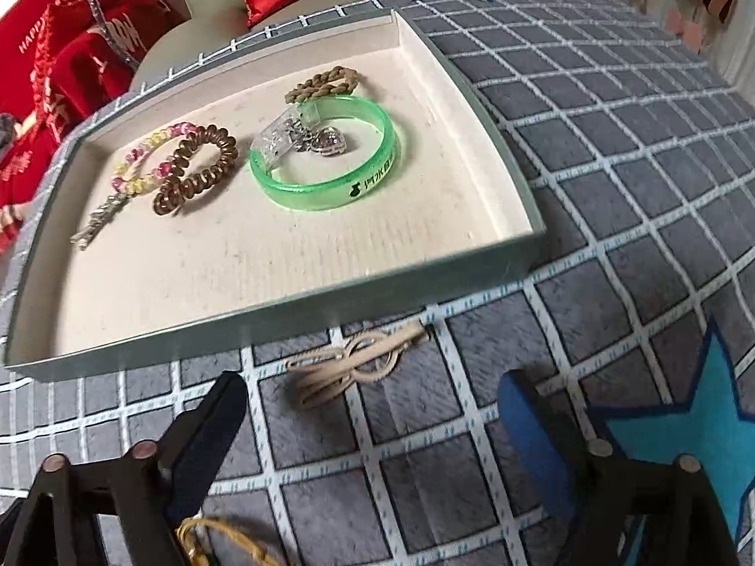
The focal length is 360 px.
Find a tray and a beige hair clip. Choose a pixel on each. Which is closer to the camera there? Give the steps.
Tray: pixel (233, 270), depth ≈ 15.6 cm
Beige hair clip: pixel (327, 370), depth ≈ 13.1 cm
Compare the depths: 13.1 < 15.6
Closer to the camera: beige hair clip
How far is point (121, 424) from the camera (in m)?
0.133
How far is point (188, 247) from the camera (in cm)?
16.7
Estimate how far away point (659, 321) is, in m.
0.113
